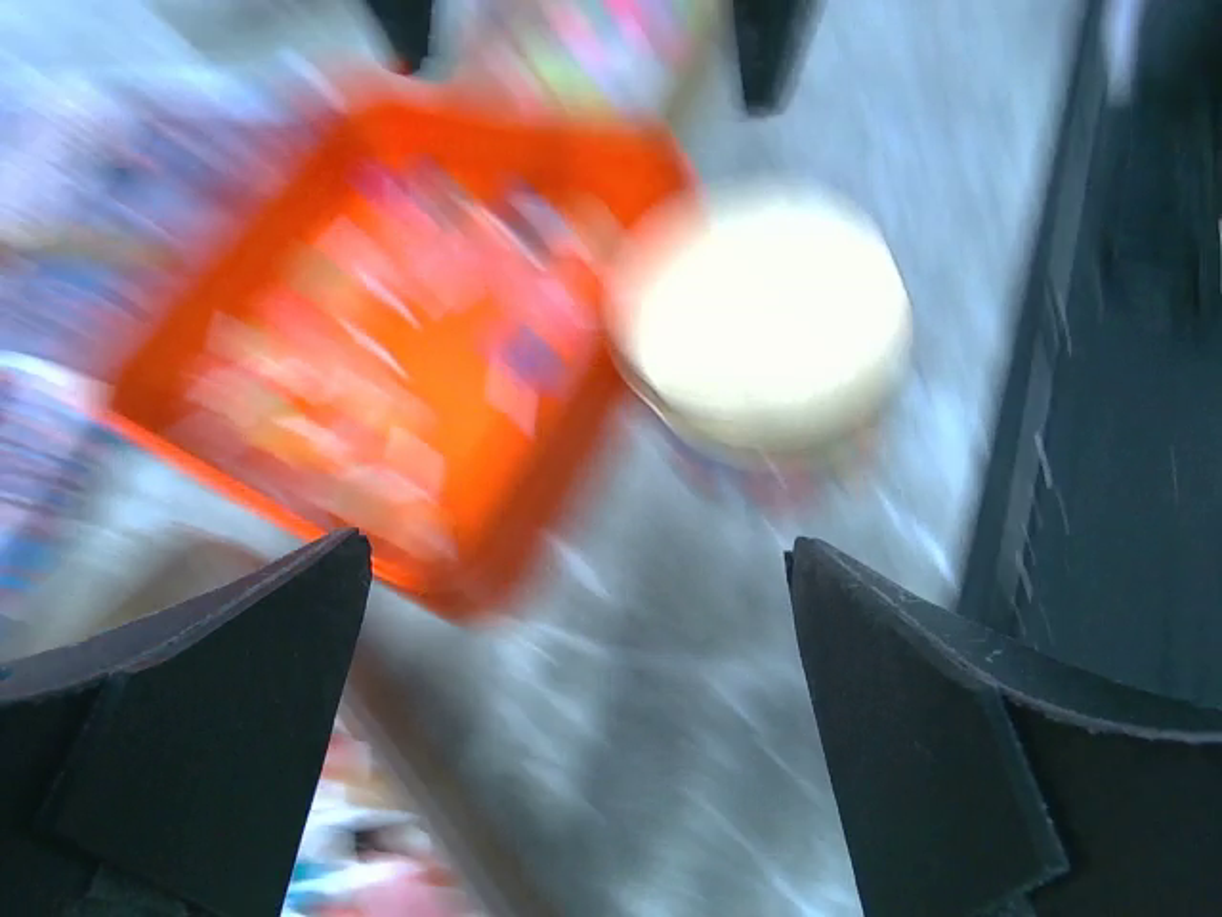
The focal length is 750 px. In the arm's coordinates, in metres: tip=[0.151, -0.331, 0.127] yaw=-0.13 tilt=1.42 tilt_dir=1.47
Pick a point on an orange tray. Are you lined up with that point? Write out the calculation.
Orange tray: pixel (510, 478)
Going straight down, the gripper lands at: (657, 686)
Offset right in the image ≈ -0.045 m
Offset up in the image ≈ 0.063 m
Image right, in the arm's axes = (cos(yaw), sin(yaw)) = (cos(-0.13), sin(-0.13)) = (0.992, -0.130)
Image up, in the arm's axes = (-sin(yaw), cos(yaw)) = (0.130, 0.992)
Move = offset right × image right + offset up × image up = -0.045 × (0.992, -0.130) + 0.063 × (0.130, 0.992) = (-0.036, 0.068) m
Target = tip + move = (0.151, -0.331) + (-0.036, 0.068) = (0.115, -0.263) m
Distance to move = √((-0.036)² + 0.068²) = 0.077 m
Lined up (within 0.02 m)? 0.077 ≥ 0.02, so no
